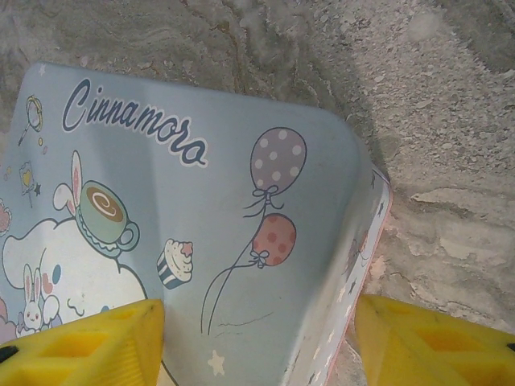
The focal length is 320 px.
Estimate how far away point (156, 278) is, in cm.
9.7
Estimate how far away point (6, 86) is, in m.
0.345
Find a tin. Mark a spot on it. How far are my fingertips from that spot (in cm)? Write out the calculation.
Where the fingertips would meet: at (262, 312), depth ≈ 9.3 cm
Tin: at (201, 193), depth ≈ 9.1 cm
Ahead = object depth − fingertip depth = 9.1 − 9.3 = -0.2 cm
Right of the fingertips ≈ -1.8 cm
Down from the fingertips ≈ -3.5 cm
Distance = √(ahead² + right² + down²) = √((-0.2)² + (-1.8)² + (-3.5)²) = 3.9 cm
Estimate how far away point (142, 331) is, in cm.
7.7
